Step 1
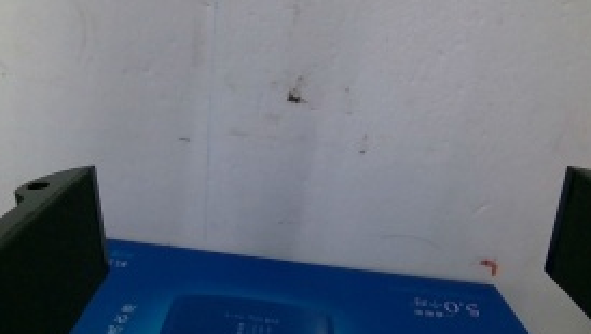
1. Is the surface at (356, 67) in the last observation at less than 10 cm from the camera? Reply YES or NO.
NO
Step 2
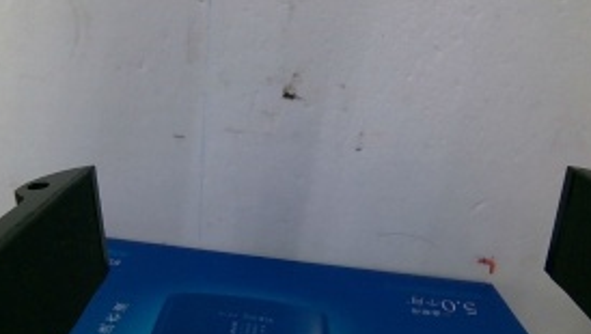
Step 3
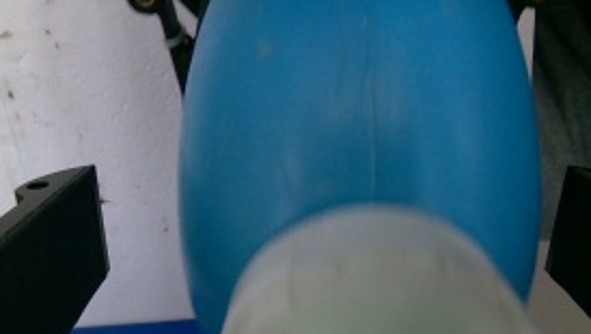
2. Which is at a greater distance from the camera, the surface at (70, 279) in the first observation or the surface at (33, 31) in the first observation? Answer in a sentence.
Given the surface at (70, 279) in the first observation and the surface at (33, 31) in the first observation, the farther one from the lens is the surface at (33, 31) in the first observation.
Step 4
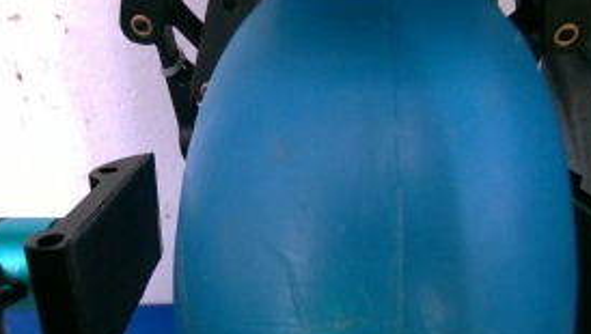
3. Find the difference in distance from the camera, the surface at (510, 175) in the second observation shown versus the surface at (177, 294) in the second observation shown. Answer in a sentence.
Along the depth axis, the surface at (510, 175) in the second observation shown lies beyond the surface at (177, 294) in the second observation shown by 3.6 cm.
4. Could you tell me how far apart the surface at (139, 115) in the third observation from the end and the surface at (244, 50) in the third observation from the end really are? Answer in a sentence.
In the real scene, the surface at (139, 115) in the third observation from the end and the surface at (244, 50) in the third observation from the end are separated by 6.0 cm, point to point.
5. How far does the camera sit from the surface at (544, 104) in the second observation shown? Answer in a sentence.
Seen from the camera, the surface at (544, 104) in the second observation shown lies at a depth of 22.4 cm.
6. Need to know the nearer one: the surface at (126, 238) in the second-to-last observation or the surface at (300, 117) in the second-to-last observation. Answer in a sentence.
Of the surface at (126, 238) in the second-to-last observation and the surface at (300, 117) in the second-to-last observation, the one in front from the camera's view is the surface at (300, 117) in the second-to-last observation.
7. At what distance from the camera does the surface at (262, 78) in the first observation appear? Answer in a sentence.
From where the picture was taken, the surface at (262, 78) in the first observation is about 22.3 cm away.
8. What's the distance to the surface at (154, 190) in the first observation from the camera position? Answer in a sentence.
The range from the camera to the surface at (154, 190) in the first observation is 23.9 cm.
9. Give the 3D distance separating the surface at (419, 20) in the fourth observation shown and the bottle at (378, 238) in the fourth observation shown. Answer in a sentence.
A string stretched from the surface at (419, 20) in the fourth observation shown to the bottle at (378, 238) in the fourth observation shown would measure 2.8 cm.
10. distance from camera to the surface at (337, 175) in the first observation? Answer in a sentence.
The surface at (337, 175) in the first observation is at a depth of 23.6 cm.
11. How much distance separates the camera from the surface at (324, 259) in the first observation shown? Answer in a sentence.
Judging by eye, the surface at (324, 259) in the first observation shown is 24.8 cm from the camera.
